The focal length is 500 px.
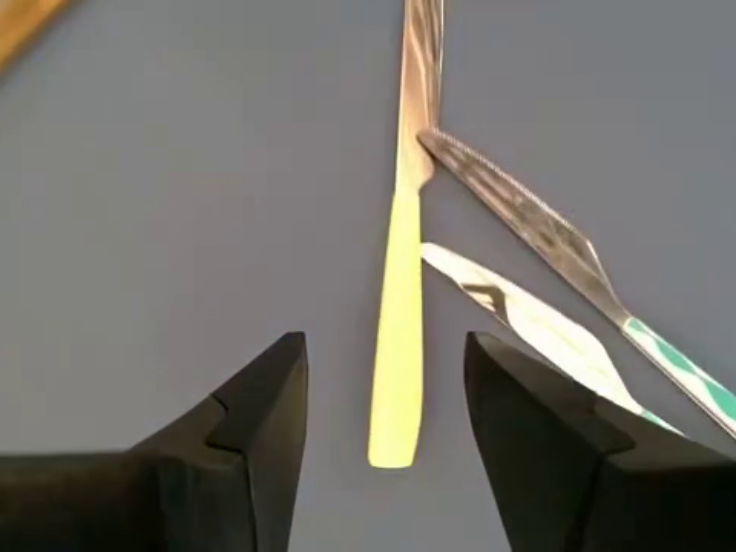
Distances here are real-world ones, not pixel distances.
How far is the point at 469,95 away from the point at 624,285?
0.098m

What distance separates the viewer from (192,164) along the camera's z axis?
0.201 metres

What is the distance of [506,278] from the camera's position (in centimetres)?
20.3

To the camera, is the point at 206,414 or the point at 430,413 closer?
the point at 206,414

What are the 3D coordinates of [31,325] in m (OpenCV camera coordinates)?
(-0.147, 0.022, 0.206)

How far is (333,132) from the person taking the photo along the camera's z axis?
0.200 metres

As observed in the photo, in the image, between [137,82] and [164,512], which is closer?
[164,512]

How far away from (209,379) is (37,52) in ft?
0.511

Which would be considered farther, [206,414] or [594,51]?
[594,51]

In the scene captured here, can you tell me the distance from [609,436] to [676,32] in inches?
7.75

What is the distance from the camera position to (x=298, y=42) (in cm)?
19.7

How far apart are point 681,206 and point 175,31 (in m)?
0.215

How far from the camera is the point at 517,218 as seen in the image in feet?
0.661

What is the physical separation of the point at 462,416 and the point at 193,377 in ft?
0.376

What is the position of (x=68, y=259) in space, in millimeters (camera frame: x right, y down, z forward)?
(-129, -7, 204)

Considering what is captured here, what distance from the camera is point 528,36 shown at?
0.196 meters

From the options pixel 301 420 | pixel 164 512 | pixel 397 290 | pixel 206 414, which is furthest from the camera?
pixel 397 290

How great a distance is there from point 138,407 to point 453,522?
14.4cm

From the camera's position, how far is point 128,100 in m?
0.199

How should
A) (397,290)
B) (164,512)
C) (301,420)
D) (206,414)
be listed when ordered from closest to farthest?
(164,512) < (206,414) < (301,420) < (397,290)

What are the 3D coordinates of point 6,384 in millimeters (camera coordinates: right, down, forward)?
(-160, 48, 208)

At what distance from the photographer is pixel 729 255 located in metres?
0.202

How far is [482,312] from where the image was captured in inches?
8.05
